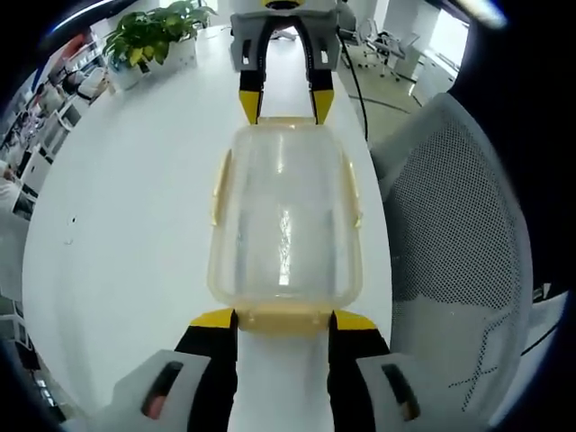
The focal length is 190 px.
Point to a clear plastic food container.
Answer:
(283,216)

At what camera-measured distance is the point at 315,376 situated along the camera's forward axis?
163mm

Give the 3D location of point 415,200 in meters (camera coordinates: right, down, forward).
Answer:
(0.190, -0.033, 0.229)

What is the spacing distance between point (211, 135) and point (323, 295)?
29.1 centimetres

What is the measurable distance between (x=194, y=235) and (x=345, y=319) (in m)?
0.197

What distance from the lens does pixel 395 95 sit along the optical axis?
1.708 m

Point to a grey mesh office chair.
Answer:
(450, 225)

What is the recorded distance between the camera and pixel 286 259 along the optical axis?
0.175m

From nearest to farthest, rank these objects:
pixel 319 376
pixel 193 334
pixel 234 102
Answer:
pixel 193 334 < pixel 319 376 < pixel 234 102

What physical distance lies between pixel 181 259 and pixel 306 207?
162 millimetres

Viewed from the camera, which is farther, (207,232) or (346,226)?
(207,232)

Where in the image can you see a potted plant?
(153, 36)

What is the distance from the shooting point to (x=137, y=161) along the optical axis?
26.5 centimetres

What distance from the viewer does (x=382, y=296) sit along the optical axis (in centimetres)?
19.9

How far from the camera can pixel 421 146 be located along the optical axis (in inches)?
7.95

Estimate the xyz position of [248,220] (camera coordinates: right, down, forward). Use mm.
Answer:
(-36, -3, 190)

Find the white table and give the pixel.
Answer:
(117, 225)

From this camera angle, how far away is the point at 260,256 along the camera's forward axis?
17.6 cm

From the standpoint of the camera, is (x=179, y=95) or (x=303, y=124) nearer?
(x=303, y=124)

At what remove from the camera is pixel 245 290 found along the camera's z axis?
16.4 centimetres

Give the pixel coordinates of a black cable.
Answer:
(355, 80)

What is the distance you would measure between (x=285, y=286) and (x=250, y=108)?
0.573ft
